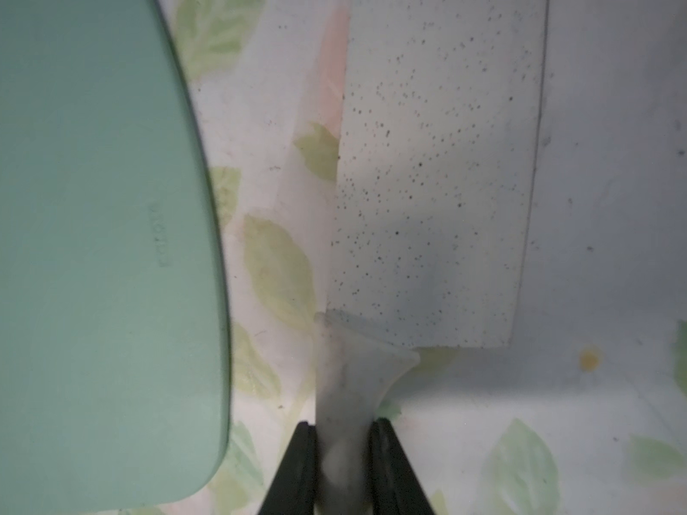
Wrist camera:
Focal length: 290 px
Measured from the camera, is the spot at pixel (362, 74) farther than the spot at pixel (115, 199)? Nope
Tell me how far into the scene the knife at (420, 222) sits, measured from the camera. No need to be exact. Roughly 9 cm from the viewpoint.
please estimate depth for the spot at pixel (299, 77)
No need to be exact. 11 cm or so.
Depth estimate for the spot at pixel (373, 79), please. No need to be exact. It's 9 cm away.
